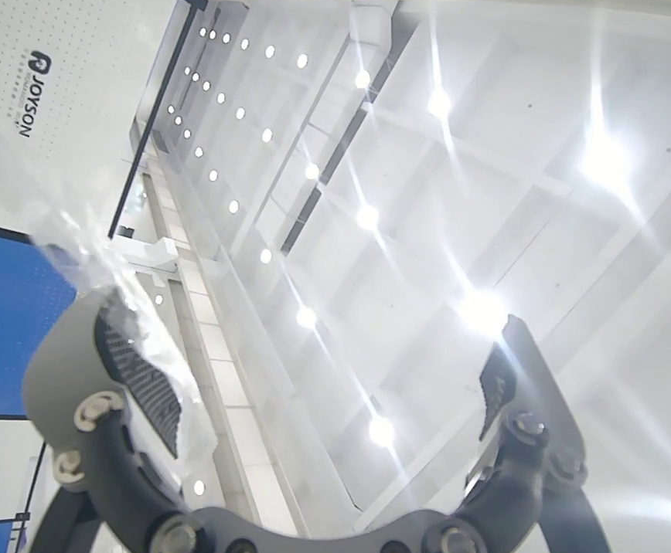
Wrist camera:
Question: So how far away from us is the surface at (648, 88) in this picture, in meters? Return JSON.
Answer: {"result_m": 4.258}

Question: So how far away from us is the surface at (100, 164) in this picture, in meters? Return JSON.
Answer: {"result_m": 1.942}

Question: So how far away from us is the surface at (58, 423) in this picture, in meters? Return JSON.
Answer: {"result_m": 0.073}

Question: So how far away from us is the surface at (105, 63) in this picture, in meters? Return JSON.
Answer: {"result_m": 1.731}

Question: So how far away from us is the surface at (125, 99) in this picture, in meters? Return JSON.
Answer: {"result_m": 1.851}

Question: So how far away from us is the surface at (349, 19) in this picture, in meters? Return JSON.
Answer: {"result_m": 7.337}

